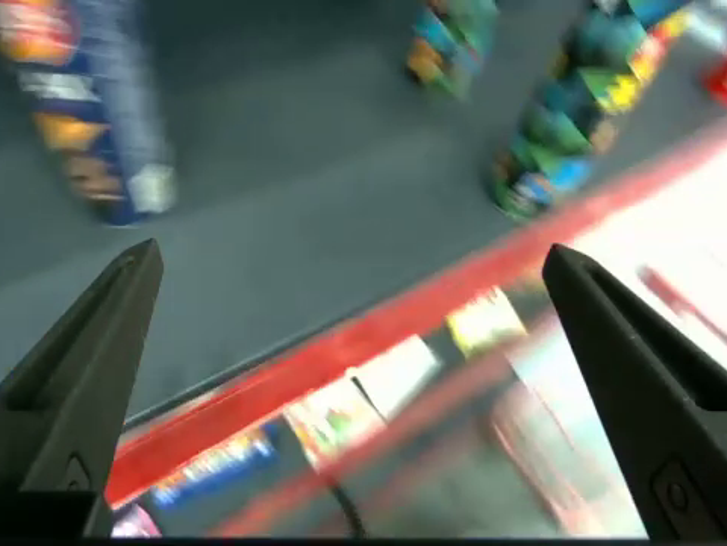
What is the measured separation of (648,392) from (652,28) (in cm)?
30.7

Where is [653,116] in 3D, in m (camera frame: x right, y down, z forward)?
(0.305, -0.165, 0.556)

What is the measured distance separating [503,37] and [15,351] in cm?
60.3

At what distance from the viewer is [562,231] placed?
439 mm

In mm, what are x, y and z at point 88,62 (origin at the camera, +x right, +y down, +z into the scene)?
(-151, -115, 261)

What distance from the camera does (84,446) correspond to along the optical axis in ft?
0.273

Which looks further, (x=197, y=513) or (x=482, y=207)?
(x=197, y=513)

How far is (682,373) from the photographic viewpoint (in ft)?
0.321

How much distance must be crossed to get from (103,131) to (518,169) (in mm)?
309

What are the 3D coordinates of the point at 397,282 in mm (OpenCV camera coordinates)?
(24, 8, 368)

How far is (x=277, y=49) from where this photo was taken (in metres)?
0.522

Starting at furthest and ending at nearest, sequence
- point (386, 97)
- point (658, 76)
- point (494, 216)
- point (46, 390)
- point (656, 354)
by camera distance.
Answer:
1. point (658, 76)
2. point (386, 97)
3. point (494, 216)
4. point (656, 354)
5. point (46, 390)

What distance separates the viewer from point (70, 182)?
0.385 meters

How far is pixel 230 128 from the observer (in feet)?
1.473

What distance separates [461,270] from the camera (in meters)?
0.387

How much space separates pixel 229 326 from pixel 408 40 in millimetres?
419

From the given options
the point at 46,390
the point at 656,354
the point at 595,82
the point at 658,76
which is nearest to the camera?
the point at 46,390

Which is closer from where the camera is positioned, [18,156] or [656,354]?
[656,354]

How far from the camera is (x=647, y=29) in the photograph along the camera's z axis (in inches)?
12.62

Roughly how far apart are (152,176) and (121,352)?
27.7 cm

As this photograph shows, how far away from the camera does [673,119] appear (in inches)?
21.93

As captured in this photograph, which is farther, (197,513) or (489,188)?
(197,513)

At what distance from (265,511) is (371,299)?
434 millimetres
